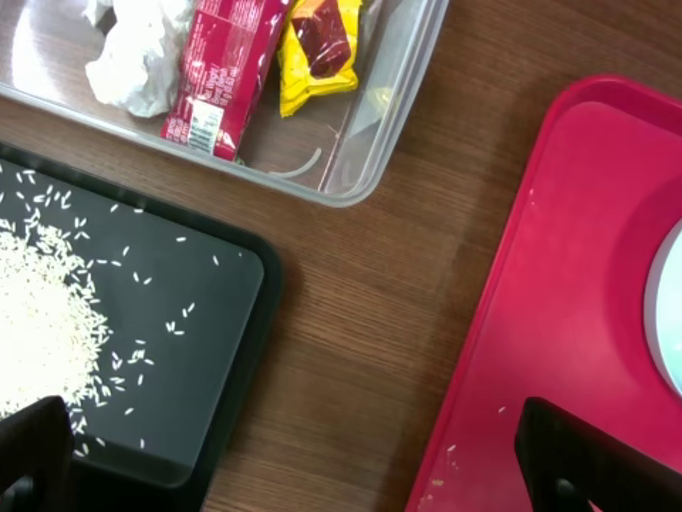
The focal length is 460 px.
Q: is the red tray at (635, 155) more right than the gripper fingers
A: yes
Q: The white tissue at (134, 73): nearer than 50 centimeters to the end effector's fingertips?
A: yes
Q: Move the end effector until it points at the black tray at (131, 478) — how far in each direction, sideways and vertical (cm)?
A: 10.7 left, 18.4 down
Q: Which horizontal and vertical shift centers the end effector on the yellow wrapper at (317, 77) (cm)?
A: 1.2 right, 4.7 up
Q: Euclidean distance, fingertips → the red wrapper at (229, 51) (cm)? Number only.
A: 21.8
Q: Along the line the hand is pointing, how far ahead of the fingertips does the red tray at (635, 155) lie (cm)? Number only.
A: 25.7
